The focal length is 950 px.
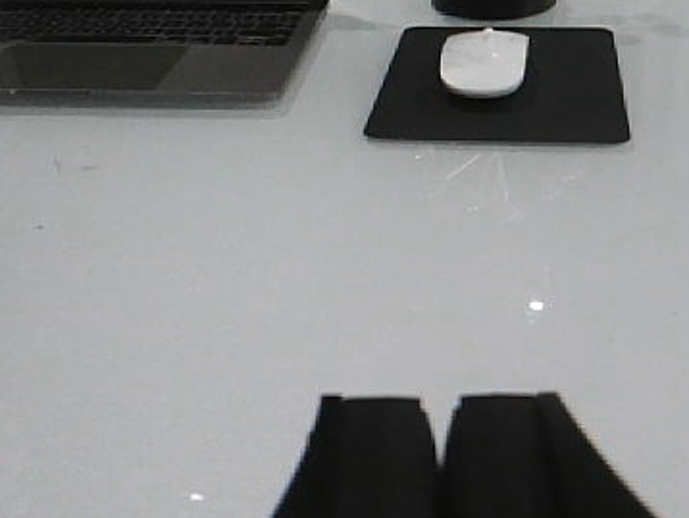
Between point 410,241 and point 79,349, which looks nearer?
point 79,349

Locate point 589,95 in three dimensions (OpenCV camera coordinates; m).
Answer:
(0.162, -0.108, 0.611)

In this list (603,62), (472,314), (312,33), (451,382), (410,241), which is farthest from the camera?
(312,33)

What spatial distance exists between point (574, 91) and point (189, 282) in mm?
303

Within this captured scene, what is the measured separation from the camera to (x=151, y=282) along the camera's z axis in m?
0.461

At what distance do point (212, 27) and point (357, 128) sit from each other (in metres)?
0.207

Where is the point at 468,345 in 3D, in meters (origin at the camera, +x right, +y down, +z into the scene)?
(0.053, 0.037, 0.402)

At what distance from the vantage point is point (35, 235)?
1.658 feet

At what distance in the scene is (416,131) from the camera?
57.9cm

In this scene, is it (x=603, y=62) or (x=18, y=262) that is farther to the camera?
(x=603, y=62)

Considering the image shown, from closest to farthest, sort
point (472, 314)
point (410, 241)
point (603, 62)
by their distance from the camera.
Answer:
point (472, 314), point (410, 241), point (603, 62)

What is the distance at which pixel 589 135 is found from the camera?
562 mm

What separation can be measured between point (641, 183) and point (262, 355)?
0.779 feet

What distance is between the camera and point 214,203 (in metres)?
0.523

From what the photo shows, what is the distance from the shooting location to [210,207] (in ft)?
1.703

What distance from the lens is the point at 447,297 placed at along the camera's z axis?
1.420 ft

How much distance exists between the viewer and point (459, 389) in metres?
0.379

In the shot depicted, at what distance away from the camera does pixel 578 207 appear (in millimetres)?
493

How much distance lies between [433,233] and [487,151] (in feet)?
0.327

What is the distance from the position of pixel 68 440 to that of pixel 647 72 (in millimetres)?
457

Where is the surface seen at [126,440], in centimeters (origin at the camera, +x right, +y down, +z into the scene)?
(-8.2, 6.8, 37.2)

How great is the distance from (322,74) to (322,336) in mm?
307
